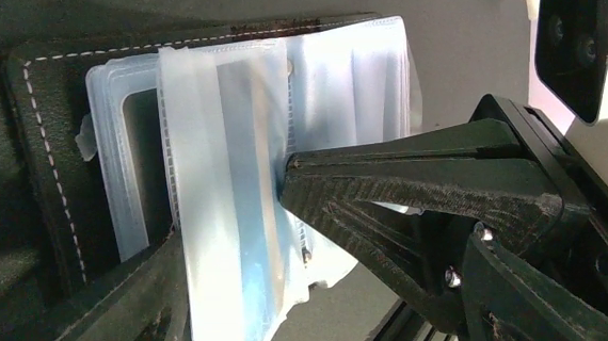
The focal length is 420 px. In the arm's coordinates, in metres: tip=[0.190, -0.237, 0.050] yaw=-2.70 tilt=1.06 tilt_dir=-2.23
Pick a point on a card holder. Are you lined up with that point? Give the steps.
Card holder: pixel (47, 72)
Going straight down, the gripper lands at: (232, 237)
Offset right in the picture: about -0.039 m
Offset up in the picture: about 0.042 m
Picture right, in the arm's axes = (cos(yaw), sin(yaw)) = (cos(-2.70), sin(-2.70)) = (-0.904, -0.427)
Picture up, in the arm's axes = (-sin(yaw), cos(yaw)) = (0.427, -0.904)
Move = offset right * picture right + offset up * picture up = -0.039 * (-0.904, -0.427) + 0.042 * (0.427, -0.904) = (0.053, -0.021) m
Target = tip + move = (0.190, -0.237) + (0.053, -0.021) = (0.243, -0.258) m
Length of the move = sqrt(0.053^2 + (-0.021)^2) = 0.057 m
Lined up (within 0.02 m)? 0.057 >= 0.02, so no
